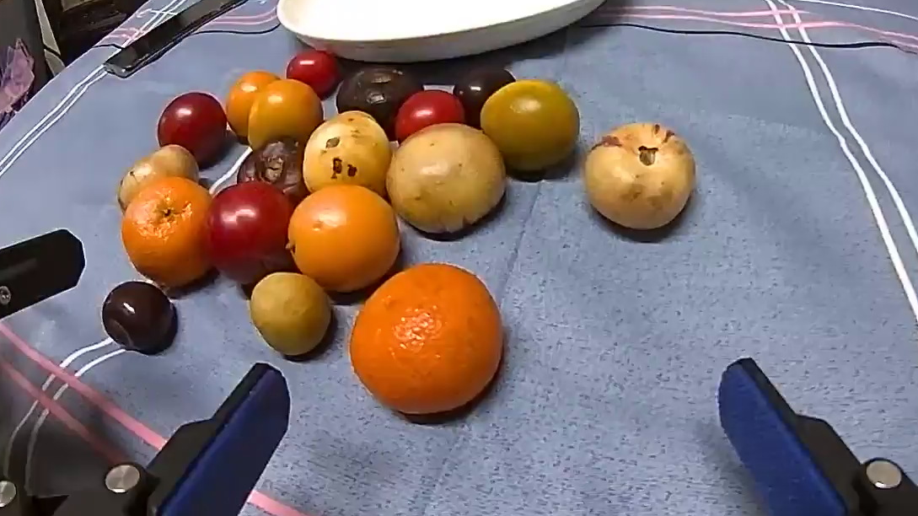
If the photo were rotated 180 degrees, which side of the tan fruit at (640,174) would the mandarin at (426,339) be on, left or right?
right
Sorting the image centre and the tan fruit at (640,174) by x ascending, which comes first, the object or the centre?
the centre
